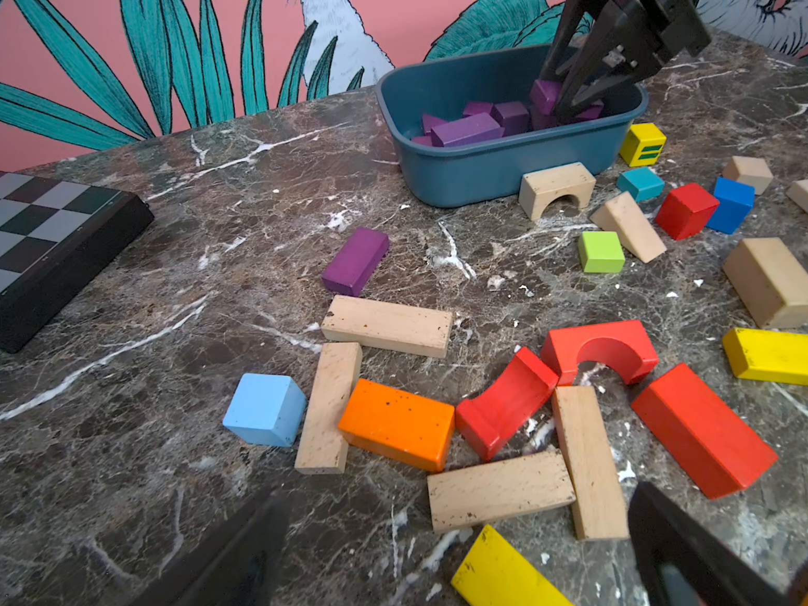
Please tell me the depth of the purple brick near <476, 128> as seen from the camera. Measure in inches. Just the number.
13.0

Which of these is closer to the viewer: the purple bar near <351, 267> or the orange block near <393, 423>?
orange block

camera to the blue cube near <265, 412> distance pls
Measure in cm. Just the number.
19.3

